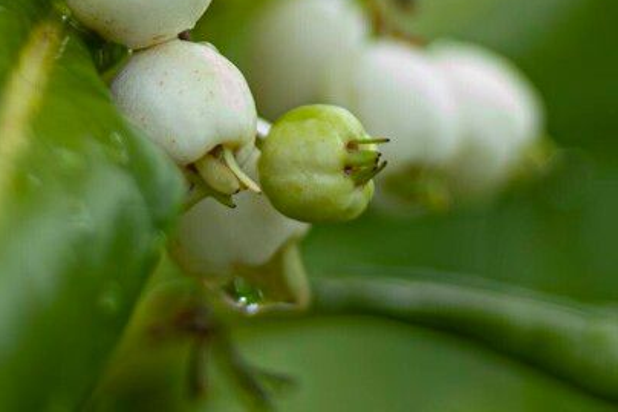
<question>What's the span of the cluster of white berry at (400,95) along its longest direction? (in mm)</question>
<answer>around 28 mm</answer>
